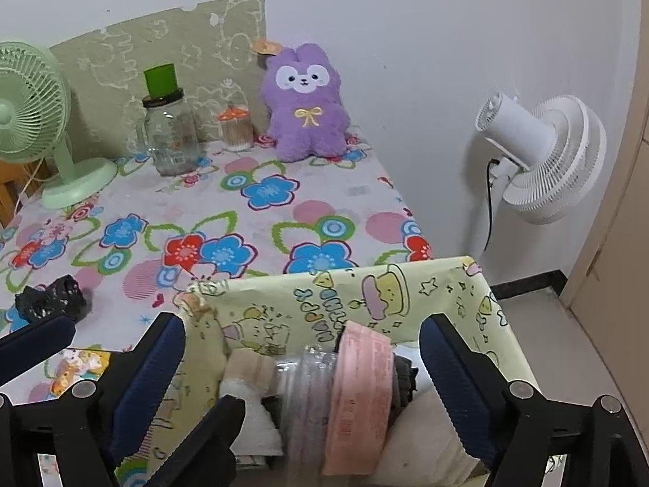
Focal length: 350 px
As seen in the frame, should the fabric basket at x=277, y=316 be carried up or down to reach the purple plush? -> up
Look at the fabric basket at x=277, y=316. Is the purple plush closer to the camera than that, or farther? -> farther
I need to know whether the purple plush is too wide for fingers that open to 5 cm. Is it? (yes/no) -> yes
